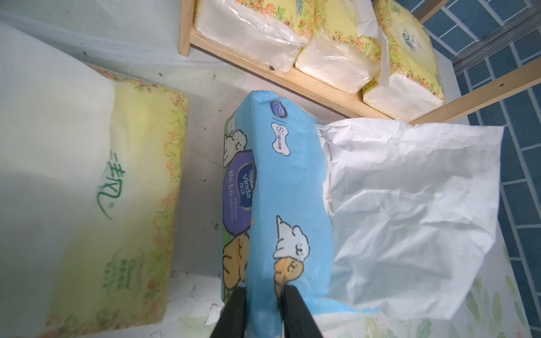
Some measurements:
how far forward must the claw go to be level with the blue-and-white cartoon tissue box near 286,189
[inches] approximately 1.0 in
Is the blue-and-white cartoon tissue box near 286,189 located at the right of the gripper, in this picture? yes
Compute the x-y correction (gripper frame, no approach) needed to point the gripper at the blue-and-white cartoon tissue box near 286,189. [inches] 0.5 in to the right, 1.5 in up
